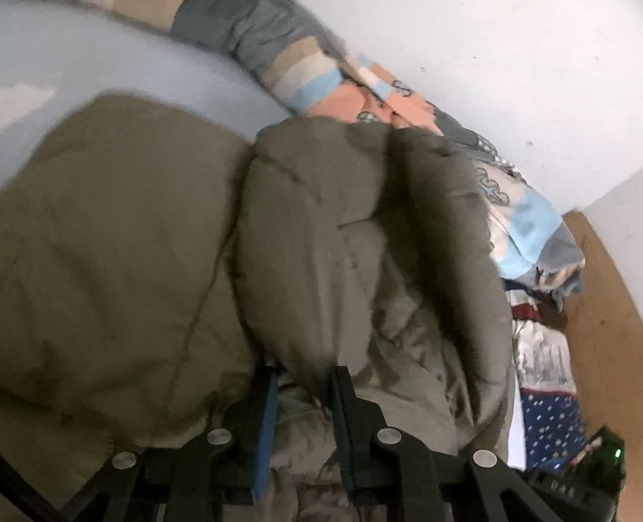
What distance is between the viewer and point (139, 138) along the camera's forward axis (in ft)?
0.435

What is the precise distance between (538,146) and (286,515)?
3.989ft

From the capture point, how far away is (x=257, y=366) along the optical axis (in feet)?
0.403

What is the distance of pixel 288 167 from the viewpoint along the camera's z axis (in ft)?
0.497

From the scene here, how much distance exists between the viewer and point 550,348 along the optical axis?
64.5cm

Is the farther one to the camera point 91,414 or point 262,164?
point 262,164

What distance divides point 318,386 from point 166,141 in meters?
0.139

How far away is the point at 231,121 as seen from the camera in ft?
1.095

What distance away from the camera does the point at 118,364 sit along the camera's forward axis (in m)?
0.091

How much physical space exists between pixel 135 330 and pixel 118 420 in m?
0.035

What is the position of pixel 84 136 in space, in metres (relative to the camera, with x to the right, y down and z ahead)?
(-0.117, -0.067, 0.116)

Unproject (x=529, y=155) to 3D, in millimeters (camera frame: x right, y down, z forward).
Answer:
(741, -397, 906)

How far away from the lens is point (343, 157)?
16.6 centimetres

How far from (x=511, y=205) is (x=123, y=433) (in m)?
0.748

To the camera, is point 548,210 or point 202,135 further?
point 548,210

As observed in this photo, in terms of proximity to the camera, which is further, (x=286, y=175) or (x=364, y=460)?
(x=286, y=175)

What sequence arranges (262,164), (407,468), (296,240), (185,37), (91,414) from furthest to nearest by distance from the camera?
(185,37), (262,164), (296,240), (91,414), (407,468)

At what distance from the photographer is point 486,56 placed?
70.1cm

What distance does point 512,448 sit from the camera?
1.362 feet

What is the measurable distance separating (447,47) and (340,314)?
0.945 m

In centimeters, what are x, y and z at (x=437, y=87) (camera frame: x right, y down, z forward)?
(35.4, -53.6, 80.8)

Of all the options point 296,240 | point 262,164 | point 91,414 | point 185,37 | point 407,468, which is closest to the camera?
point 407,468

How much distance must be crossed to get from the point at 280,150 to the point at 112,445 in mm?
154
